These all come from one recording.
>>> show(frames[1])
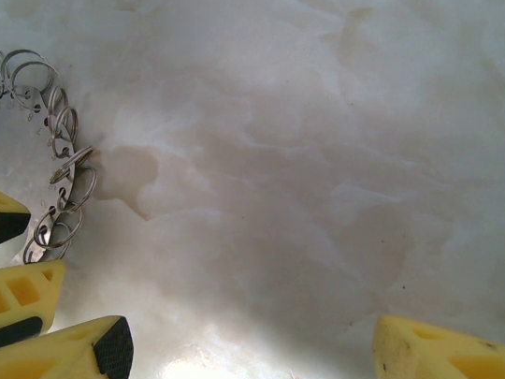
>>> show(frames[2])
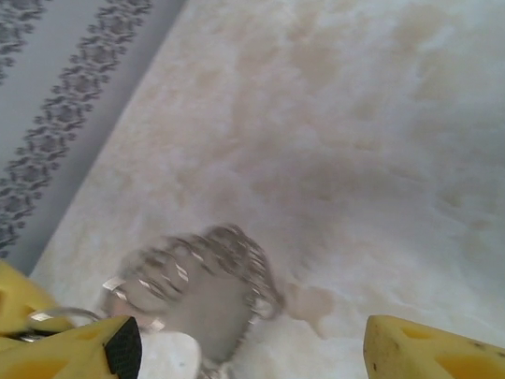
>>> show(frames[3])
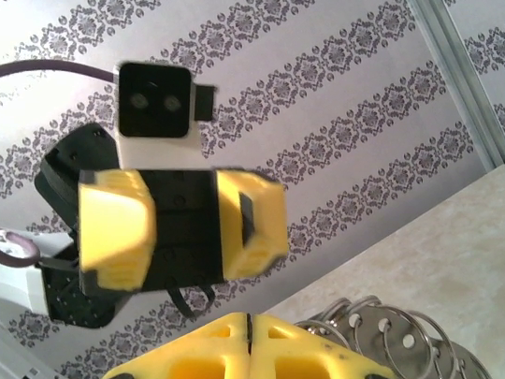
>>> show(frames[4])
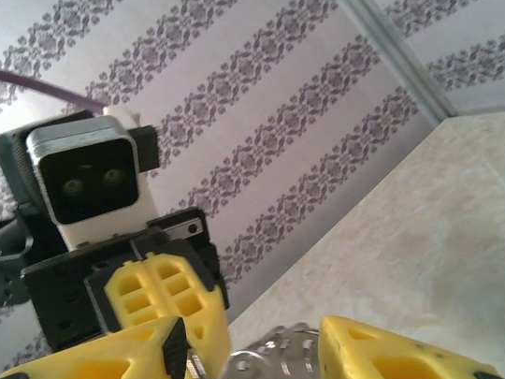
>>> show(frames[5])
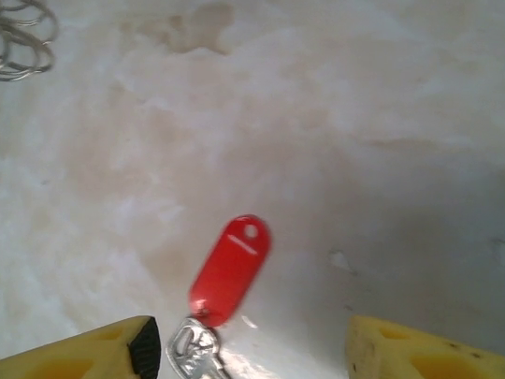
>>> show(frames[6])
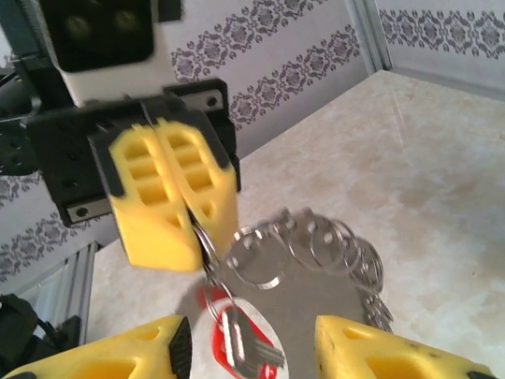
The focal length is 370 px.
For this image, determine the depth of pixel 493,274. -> 34 centimetres
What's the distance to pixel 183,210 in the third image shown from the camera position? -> 21 centimetres
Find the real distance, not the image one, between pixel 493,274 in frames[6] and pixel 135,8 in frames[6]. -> 37 centimetres
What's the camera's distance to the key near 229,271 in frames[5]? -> 15 centimetres
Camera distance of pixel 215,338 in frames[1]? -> 13 centimetres
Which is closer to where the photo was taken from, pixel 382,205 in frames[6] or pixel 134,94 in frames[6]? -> pixel 134,94 in frames[6]
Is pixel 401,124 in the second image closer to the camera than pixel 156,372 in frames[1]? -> no
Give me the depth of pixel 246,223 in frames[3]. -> 15 centimetres
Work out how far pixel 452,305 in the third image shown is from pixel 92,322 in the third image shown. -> 41 centimetres
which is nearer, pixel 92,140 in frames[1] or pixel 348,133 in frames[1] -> pixel 348,133 in frames[1]
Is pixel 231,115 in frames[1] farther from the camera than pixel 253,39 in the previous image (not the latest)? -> no
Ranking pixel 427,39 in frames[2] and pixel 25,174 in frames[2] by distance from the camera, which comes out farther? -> pixel 25,174 in frames[2]
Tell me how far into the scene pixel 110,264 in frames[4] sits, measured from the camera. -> 18 centimetres
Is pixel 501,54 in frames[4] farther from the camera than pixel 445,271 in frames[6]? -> yes
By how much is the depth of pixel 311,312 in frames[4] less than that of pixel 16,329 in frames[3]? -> 18 centimetres
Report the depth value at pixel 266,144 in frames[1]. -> 14 centimetres
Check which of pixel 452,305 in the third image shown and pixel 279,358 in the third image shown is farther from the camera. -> pixel 452,305 in the third image shown
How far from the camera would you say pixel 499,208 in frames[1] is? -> 11 centimetres
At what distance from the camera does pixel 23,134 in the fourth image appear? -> 23 centimetres
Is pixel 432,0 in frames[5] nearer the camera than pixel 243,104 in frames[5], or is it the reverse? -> pixel 432,0 in frames[5]
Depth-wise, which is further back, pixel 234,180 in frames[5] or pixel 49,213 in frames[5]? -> pixel 49,213 in frames[5]
